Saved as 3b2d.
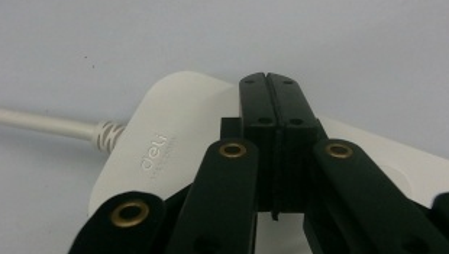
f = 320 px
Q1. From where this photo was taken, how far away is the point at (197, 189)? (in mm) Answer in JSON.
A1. {"answer_mm": 66}

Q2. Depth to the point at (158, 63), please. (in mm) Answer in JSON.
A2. {"answer_mm": 161}

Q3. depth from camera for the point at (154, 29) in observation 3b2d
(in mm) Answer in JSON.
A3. {"answer_mm": 169}

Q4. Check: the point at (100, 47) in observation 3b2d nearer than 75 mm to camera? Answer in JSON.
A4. {"answer": false}

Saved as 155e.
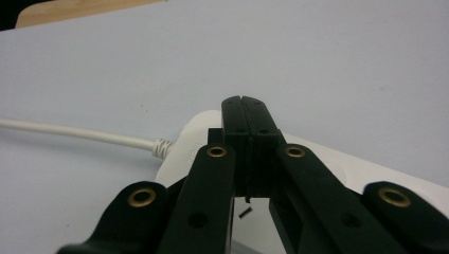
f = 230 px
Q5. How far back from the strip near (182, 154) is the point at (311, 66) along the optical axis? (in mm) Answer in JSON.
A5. {"answer_mm": 78}

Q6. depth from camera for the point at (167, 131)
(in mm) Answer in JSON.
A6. {"answer_mm": 181}

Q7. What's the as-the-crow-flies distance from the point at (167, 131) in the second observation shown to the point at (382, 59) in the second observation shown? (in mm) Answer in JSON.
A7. {"answer_mm": 211}

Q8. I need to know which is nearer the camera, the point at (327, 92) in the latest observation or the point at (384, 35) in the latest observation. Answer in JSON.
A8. {"answer": "point at (327, 92) in the latest observation"}

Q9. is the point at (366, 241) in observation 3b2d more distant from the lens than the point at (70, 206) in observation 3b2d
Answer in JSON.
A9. {"answer": false}

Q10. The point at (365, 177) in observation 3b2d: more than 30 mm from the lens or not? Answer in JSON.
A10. {"answer": true}

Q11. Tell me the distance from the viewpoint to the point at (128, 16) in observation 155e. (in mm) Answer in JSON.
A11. {"answer_mm": 281}

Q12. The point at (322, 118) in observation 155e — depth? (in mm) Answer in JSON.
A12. {"answer_mm": 182}

